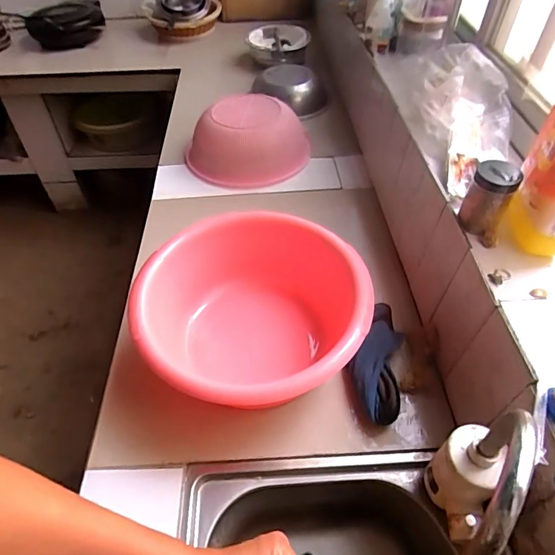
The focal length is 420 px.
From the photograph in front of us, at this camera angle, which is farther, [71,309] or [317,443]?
[71,309]

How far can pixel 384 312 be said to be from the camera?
69.4 cm

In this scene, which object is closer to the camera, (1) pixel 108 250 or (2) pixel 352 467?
(2) pixel 352 467

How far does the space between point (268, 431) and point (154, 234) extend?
0.600m

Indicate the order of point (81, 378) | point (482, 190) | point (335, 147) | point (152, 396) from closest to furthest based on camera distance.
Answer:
point (482, 190) → point (152, 396) → point (335, 147) → point (81, 378)

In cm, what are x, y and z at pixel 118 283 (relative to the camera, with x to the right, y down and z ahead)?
(-61.6, 2.2, 162.3)

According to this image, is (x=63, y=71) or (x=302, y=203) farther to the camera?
(x=63, y=71)

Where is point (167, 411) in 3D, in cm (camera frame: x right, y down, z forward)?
(-16.5, 20.3, 63.1)

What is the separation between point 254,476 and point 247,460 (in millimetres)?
23

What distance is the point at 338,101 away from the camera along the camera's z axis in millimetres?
1162

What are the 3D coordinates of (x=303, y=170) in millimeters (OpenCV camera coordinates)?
(63, -257, 1007)

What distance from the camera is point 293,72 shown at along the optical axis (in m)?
1.188

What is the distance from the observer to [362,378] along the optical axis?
0.613m

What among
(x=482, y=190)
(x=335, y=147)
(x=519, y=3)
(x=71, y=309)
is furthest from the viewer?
(x=71, y=309)

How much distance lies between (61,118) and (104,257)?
22.77 inches

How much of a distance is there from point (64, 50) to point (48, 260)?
0.824 metres

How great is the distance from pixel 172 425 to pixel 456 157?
0.604m

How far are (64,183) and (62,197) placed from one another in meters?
0.080

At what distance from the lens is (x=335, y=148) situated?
48.21 inches

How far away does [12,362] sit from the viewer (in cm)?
151.1

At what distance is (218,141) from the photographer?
991 millimetres

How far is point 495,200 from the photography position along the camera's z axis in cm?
56.1

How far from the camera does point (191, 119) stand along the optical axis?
1.542 metres
